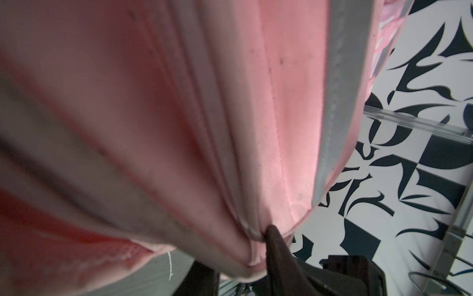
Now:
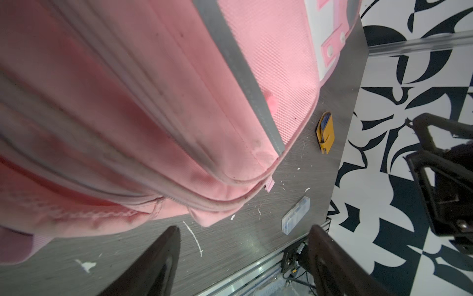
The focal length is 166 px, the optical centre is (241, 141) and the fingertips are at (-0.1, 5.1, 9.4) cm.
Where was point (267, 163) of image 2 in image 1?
[298, 216]
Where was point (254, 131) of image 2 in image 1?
[303, 185]
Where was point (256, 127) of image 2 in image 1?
[308, 183]
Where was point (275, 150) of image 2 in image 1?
[311, 204]
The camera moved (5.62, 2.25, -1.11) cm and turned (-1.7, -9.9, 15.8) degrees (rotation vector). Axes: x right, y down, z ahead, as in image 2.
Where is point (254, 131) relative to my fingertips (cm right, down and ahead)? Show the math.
Match in image 1: (303, 185)
Lens distortion: small
With the camera's turn undone = (303, 185) rotated by (1.7, 9.9, -15.8) degrees = (348, 159)
Shift in x = 348 − 254 = 94 px
Pixels from centre = 348 − 241 = 107 px
Depth = (focal length × move right − pixels from centre × move ahead) ÷ shift = (166 × 5.62 − 107 × (-1.11)) ÷ 94 = (932.92 − (-118.77)) ÷ 94 = 1051.69 ÷ 94 = 11.2 cm
Right of the camera = (x − centre x) × depth ÷ focal length = (254 − 241) × 11.2 ÷ 166 = 0.9 cm
Down from the camera = (y − centre y) × depth ÷ focal length = (131 − 141) × 11.2 ÷ 166 = -0.7 cm
From the fingertips = (right, down, depth) − fingertips = (0.9, -0.7, 11.2) − (-0.1, 5.1, 9.4) = (1.0, -5.8, 1.8) cm
Would closing now pinch that exact spot? no
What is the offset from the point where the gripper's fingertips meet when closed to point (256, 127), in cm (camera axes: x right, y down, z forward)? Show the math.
Match in image 1: (308, 183)
Lens distortion: small
With the camera's turn undone = (308, 183) rotated by (1.7, 9.9, -15.8) degrees = (353, 156)
Shift in x = 353 − 256 = 97 px
Pixels from centre = 353 − 241 = 112 px
Depth = (focal length × move right − pixels from centre × move ahead) ÷ shift = (166 × 5.62 − 112 × (-1.11)) ÷ 97 = (932.92 − (-124.32)) ÷ 97 = 1057.24 ÷ 97 = 10.9 cm
Right of the camera = (x − centre x) × depth ÷ focal length = (256 − 241) × 10.9 ÷ 166 = 1.0 cm
Down from the camera = (y − centre y) × depth ÷ focal length = (127 − 141) × 10.9 ÷ 166 = -0.9 cm
From the fingertips = (right, down, depth) − fingertips = (1.0, -0.9, 10.9) − (-0.1, 5.1, 9.4) = (1.1, -6.0, 1.5) cm
Would closing now pinch that exact spot? no
